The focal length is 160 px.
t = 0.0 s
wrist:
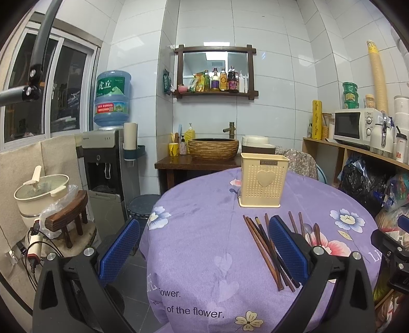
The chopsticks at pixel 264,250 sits 27.6 centimetres from the camera.
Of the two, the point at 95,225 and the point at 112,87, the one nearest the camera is the point at 95,225.
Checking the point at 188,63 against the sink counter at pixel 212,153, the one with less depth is the sink counter at pixel 212,153.
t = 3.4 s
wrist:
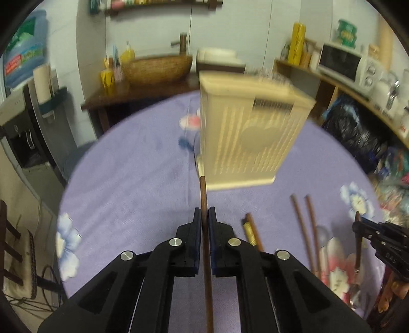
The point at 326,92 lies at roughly 74.8 centimetres from the camera.
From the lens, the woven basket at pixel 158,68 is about 56.7 centimetres away.
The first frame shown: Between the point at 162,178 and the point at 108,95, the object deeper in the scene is the point at 162,178.
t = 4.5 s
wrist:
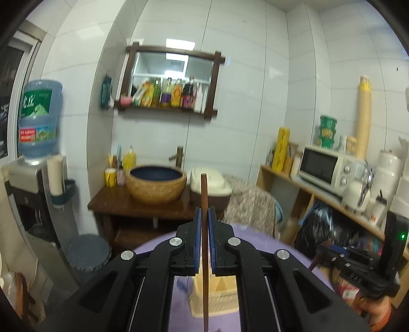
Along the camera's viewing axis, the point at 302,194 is 106.7 centimetres out.
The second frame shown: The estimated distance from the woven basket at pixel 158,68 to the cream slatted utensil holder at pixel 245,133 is 62.4 centimetres.
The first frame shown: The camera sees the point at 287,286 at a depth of 18.0 centimetres.
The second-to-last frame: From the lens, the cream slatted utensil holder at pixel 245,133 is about 17.8 centimetres away.
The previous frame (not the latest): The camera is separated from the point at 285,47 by 83.3 centimetres.
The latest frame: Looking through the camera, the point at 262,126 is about 128.6 centimetres away.
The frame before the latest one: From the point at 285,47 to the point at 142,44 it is 107.8 centimetres.
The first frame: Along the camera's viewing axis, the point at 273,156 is 47.8 centimetres out.
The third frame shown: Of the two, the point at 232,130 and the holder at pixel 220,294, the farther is the point at 232,130.
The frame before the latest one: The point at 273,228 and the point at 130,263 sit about 20.4 centimetres from each other.
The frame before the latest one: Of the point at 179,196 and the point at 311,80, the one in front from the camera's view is the point at 179,196.
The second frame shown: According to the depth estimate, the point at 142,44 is 73.4 centimetres from the camera.
